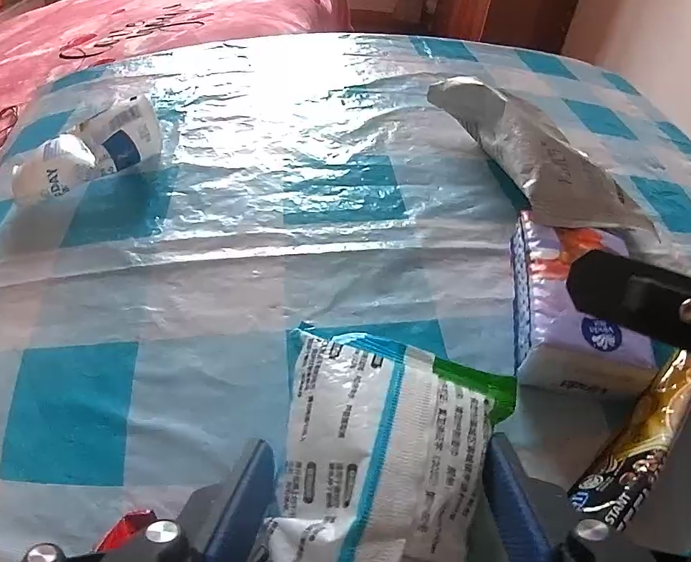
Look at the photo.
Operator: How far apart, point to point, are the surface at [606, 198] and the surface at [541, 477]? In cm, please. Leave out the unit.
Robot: 14
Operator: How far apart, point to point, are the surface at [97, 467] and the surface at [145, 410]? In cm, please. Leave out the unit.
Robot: 3
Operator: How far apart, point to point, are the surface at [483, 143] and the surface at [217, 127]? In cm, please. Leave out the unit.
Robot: 16
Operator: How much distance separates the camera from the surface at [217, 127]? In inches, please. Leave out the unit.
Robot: 10
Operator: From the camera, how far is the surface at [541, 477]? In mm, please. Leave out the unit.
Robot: 122
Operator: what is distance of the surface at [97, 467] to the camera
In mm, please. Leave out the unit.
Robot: 117
